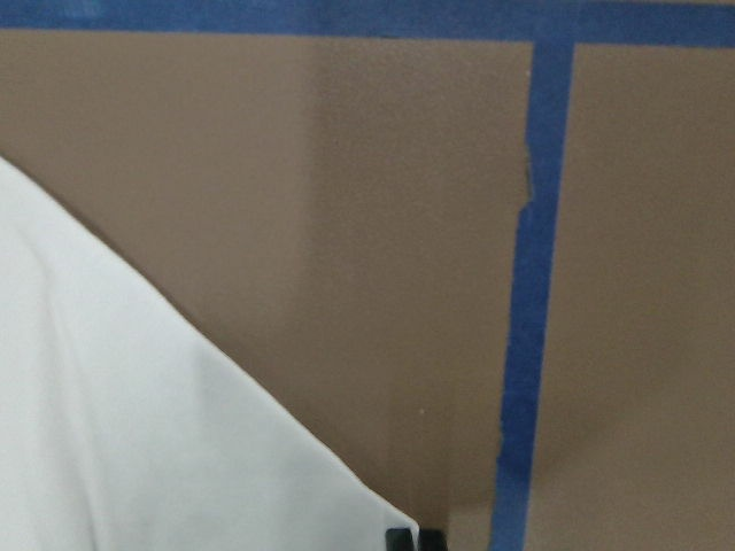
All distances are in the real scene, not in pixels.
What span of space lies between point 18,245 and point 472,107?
128 mm

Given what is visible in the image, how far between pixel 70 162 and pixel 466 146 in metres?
0.11

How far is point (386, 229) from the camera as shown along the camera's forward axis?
0.464ft

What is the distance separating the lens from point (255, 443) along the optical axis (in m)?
0.15

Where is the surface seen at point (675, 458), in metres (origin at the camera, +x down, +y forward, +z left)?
(0.051, 0.146, -0.084)

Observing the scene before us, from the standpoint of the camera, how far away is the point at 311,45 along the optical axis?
0.14 m

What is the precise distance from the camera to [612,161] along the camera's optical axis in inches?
5.32

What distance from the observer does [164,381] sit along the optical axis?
149mm

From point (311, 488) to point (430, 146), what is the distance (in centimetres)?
10.0

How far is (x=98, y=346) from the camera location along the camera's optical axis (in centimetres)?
14.9

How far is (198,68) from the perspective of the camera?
0.455ft

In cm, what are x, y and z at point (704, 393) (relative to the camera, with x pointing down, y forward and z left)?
(3.2, 14.2, -9.0)

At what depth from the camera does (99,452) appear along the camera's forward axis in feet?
0.50

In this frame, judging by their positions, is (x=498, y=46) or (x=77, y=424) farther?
(x=77, y=424)

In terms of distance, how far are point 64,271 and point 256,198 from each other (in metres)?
0.06

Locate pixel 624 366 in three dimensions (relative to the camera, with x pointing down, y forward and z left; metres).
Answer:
(0.025, 0.143, -0.069)

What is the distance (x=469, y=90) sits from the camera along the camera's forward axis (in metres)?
0.14

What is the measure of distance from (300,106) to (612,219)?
86mm

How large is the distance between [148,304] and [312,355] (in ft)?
0.15
